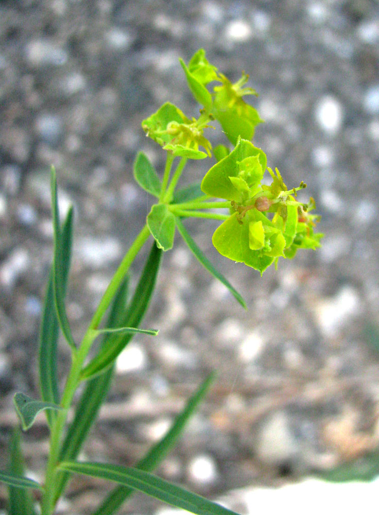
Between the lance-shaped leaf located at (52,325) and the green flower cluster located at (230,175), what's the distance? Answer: 5.0cm.
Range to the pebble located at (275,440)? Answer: 20.4cm.
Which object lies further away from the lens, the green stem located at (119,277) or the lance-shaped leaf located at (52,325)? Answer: The lance-shaped leaf.
